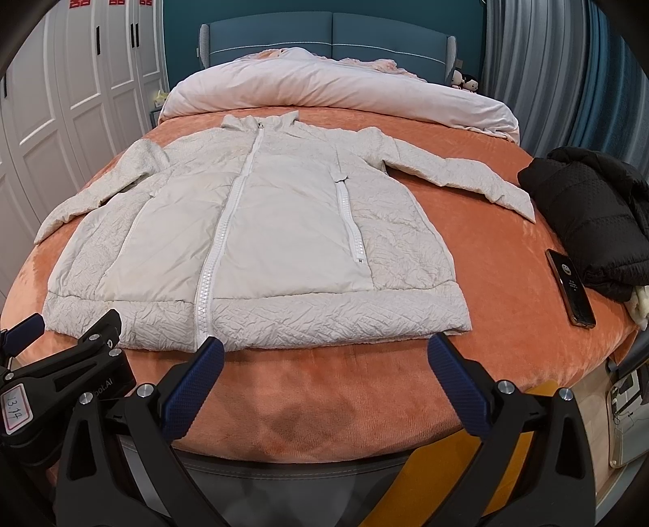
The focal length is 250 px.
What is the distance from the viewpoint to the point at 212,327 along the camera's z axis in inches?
7.11

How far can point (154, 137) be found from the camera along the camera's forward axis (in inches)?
25.97

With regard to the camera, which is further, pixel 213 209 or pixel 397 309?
pixel 213 209

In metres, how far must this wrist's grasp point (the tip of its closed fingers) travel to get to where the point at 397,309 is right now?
0.08

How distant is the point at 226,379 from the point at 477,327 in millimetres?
246

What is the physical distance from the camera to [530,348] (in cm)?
19.4

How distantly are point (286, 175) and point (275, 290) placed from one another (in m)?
0.19

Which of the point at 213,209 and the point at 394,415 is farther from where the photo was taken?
the point at 213,209

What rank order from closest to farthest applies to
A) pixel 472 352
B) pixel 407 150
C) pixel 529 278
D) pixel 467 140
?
1. pixel 472 352
2. pixel 529 278
3. pixel 407 150
4. pixel 467 140

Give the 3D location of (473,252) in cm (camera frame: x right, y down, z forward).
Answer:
(20.1, -1.5, 29.4)

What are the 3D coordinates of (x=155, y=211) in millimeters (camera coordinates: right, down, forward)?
(-233, -72, 279)

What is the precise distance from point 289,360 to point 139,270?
178mm

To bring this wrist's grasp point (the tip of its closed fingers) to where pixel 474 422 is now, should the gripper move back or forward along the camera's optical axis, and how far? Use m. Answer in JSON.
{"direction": "back", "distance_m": 0.070}

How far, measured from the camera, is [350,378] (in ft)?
0.63

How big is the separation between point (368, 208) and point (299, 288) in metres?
0.14

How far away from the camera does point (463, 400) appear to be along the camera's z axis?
0.229 ft

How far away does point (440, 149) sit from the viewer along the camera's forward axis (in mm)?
586

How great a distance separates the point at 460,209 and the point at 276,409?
1.267 ft

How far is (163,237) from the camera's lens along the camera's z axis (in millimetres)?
238

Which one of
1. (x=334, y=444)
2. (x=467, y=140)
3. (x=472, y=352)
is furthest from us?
(x=467, y=140)

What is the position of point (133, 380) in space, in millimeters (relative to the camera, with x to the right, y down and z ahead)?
(-125, 77, 113)

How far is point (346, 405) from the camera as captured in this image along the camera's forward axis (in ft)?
0.57

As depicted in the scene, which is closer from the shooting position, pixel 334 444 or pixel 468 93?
pixel 334 444

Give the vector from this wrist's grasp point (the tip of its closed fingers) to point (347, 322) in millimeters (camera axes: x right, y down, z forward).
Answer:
(16, 7, 51)

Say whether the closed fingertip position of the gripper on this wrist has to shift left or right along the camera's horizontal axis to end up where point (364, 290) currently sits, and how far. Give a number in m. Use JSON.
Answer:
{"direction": "right", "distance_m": 0.032}

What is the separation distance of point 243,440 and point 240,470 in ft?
0.10

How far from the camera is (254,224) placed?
0.829 ft
